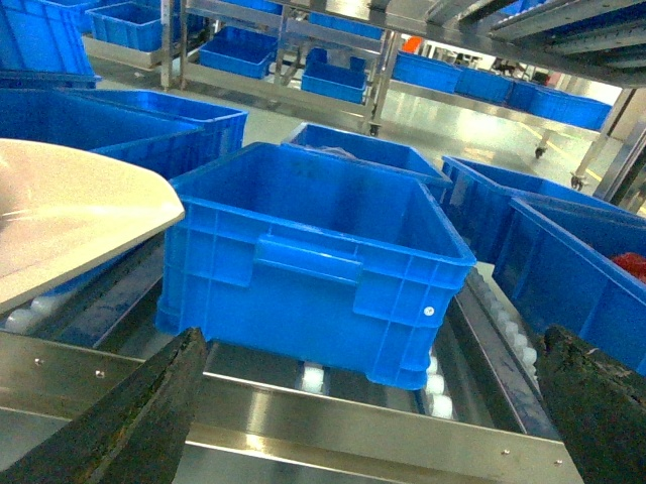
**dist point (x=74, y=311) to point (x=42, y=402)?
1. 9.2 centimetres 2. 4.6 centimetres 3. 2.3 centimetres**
1

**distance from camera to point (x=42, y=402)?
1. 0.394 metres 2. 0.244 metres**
1

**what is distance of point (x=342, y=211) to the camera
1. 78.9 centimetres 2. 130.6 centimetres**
1

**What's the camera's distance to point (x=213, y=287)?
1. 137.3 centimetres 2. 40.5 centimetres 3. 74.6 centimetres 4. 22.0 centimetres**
2

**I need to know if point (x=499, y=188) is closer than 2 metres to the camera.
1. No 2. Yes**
2

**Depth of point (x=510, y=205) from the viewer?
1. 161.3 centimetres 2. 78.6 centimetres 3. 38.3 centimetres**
2

